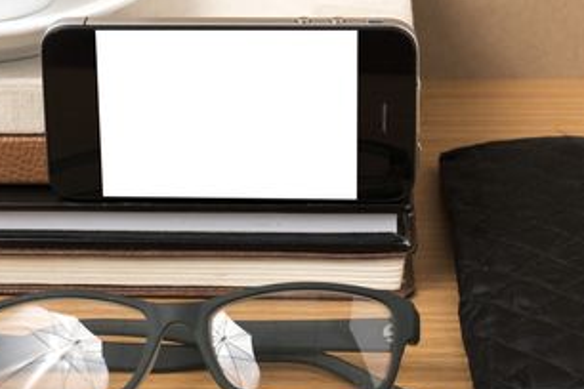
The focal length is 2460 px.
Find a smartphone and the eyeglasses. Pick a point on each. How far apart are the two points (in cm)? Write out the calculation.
Smartphone: pixel (229, 109), depth ≈ 77.8 cm
Eyeglasses: pixel (189, 338), depth ≈ 76.8 cm
Gap across the image ≈ 7.3 cm
Depth gap = 77.8 - 76.8 = 1.0 cm
Straight-line distance = sqrt(gap across the image^2 + depth gap^2) = sqrt(7.3^2 + 1.0^2) = 7.4 cm
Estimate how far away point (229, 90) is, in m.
0.777
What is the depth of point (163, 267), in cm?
79.2
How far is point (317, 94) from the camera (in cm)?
77.5
